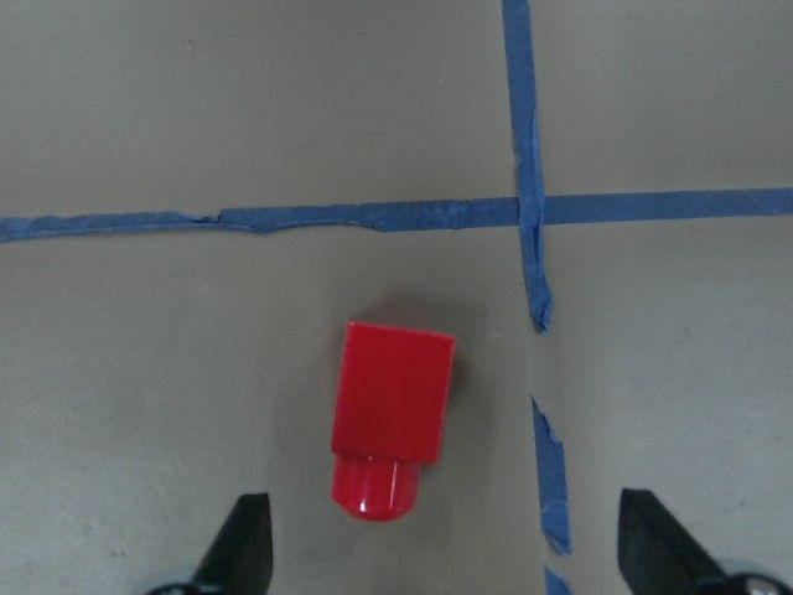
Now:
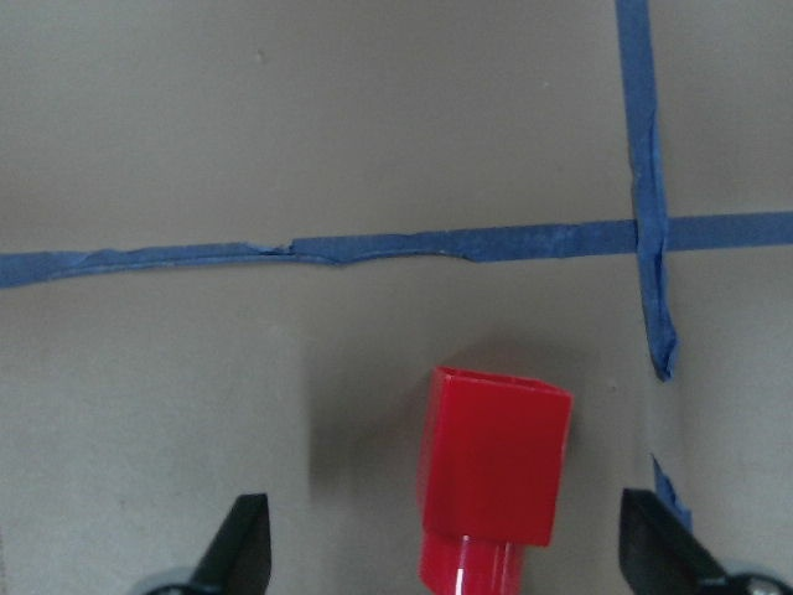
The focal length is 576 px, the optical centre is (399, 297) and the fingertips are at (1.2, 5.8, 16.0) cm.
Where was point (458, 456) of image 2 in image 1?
[361, 390]
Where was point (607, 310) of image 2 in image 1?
[494, 273]
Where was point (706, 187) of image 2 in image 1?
[576, 171]
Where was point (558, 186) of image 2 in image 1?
[453, 167]
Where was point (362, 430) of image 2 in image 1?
[284, 377]
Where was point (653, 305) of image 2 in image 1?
[532, 270]
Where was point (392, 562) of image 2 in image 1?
[311, 490]
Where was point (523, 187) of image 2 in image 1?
[423, 168]
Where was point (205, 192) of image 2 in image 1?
[140, 166]
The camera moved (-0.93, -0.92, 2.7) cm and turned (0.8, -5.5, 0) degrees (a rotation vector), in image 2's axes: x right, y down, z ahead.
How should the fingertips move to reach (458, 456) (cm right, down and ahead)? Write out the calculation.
In image 1: (361, 390)
Lens distortion: small
Corrected for the turn = (361, 390) rotated by (-0.8, 5.5, 0) degrees = (416, 398)
Disparity in y = 398 − 456 = -58 px
Pixels from centre = 398 − 297 = 101 px
Depth = (focal length × move down − pixels from centre × move ahead) / disparity = (576 × (-0.92) − 101 × 2.7) / (-58) = (-529.92 − 272.7) / (-58) = -802.62 / (-58) = 13.8 cm
Right of the camera = (x − centre x) × depth / focal length = (458 − 399) × 13.8 / 576 = 1.4 cm
Down from the camera = (y − centre y) × depth / focal length = (456 − 297) × 13.8 / 576 = 3.8 cm
Offset = (right, down, depth) − fingertips = (1.4, 3.8, 13.8) − (1.2, 5.8, 16.0) = (0.2, -2.0, -2.2) cm
Between the fingers? no
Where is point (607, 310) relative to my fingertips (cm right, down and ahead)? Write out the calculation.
In image 1: (494, 273)
Lens distortion: small
Corrected for the turn = (494, 273) rotated by (-0.8, 5.5, 0) degrees = (552, 281)
Disparity in x = 552 − 607 = -55 px
Pixels from centre = 552 − 399 = 153 px
Depth = (focal length × move right − pixels from centre × move ahead) / disparity = (576 × (-0.93) − 153 × 2.7) / (-55) = (-535.68 − 413.1) / (-55) = -948.78 / (-55) = 17.3 cm
Right of the camera = (x − centre x) × depth / focal length = (607 − 399) × 17.3 / 576 = 6.2 cm
Down from the camera = (y − centre y) × depth / focal length = (310 − 297) × 17.3 / 576 = 0.4 cm
Offset = (right, down, depth) − fingertips = (6.2, 0.4, 17.3) − (1.2, 5.8, 16.0) = (5.0, -5.4, 1.3) cm
Between the fingers? no
